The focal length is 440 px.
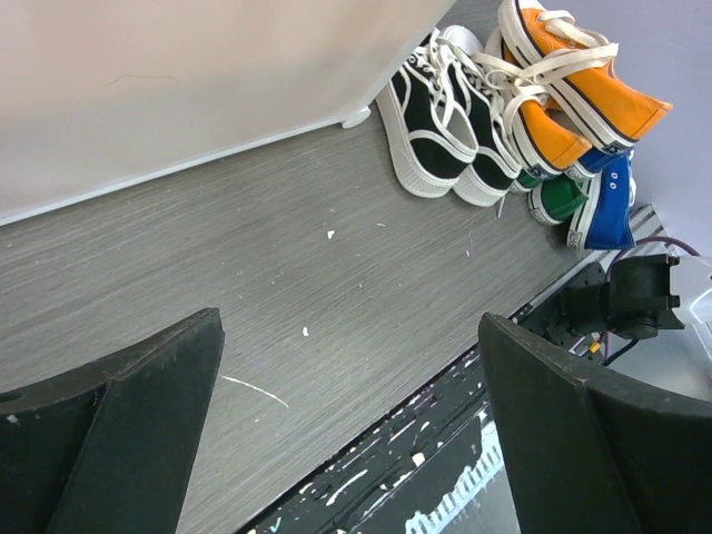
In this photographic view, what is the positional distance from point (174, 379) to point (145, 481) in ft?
0.075

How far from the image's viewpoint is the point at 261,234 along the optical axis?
429mm

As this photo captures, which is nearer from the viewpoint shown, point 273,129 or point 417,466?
point 273,129

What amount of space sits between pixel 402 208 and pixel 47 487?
18.51 inches

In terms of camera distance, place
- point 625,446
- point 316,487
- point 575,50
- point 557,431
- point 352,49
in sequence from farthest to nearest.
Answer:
point 575,50, point 316,487, point 352,49, point 557,431, point 625,446

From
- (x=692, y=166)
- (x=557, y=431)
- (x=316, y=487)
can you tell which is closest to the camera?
(x=557, y=431)

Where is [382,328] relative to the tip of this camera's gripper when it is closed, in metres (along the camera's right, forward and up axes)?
(0.029, 0.316, -0.047)

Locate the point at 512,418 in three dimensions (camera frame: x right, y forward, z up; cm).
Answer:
(4.3, 12.0, -4.1)

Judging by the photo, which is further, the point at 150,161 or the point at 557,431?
the point at 150,161

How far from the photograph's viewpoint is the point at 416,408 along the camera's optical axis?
46.3cm

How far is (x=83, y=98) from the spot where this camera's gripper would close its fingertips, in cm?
20.3

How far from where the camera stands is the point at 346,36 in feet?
1.018

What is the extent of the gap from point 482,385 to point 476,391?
11mm

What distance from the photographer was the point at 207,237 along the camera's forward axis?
1.328 ft

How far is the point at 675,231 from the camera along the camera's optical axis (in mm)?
746

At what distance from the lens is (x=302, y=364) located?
0.419 metres

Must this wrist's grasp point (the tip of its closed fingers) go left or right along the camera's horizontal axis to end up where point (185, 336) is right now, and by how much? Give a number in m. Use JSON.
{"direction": "left", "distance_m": 0.042}

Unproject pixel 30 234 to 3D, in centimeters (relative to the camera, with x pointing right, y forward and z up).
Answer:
(-25.9, 34.3, 2.7)

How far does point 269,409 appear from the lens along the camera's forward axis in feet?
1.300

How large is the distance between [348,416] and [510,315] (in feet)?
0.828

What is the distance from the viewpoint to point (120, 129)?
28.4 centimetres

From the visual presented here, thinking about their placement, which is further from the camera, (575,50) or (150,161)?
(575,50)

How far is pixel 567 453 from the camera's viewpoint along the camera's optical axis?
0.090 meters

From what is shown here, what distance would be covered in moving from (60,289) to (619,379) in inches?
15.21

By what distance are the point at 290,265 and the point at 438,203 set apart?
0.211 meters

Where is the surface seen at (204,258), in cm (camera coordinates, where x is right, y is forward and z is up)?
(-14.0, 39.9, 0.9)

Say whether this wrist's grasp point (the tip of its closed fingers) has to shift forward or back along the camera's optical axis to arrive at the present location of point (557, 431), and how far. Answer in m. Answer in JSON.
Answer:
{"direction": "back", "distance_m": 0.055}
